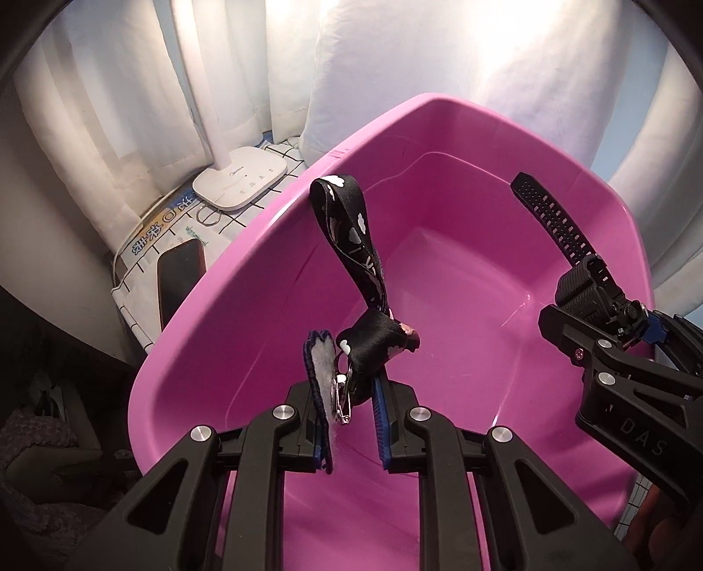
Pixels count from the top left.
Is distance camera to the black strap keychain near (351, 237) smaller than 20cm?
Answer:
yes
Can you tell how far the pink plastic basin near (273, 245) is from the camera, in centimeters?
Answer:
11.8
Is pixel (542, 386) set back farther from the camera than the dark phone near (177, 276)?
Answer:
no
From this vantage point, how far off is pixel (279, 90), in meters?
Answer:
0.339
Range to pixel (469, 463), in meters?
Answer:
0.061
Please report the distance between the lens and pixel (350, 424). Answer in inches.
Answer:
9.4
